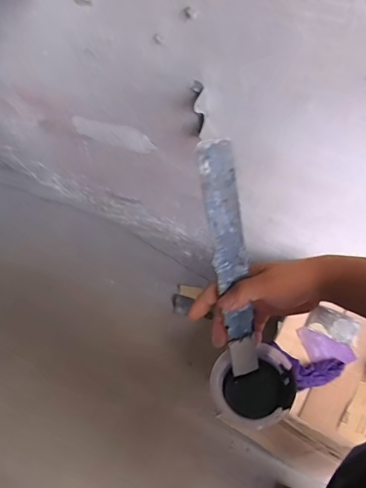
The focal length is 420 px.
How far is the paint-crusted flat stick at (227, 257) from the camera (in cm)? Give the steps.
Opposite edges: (213, 141), (245, 375)
Real size ≈ 24.2 cm
Apparent size = √((245 - 213)² + (375 - 141)²) = 236 px
Distance = focal length · real size / apparent size = 420 · 24.2 / 236 = 43.1 cm
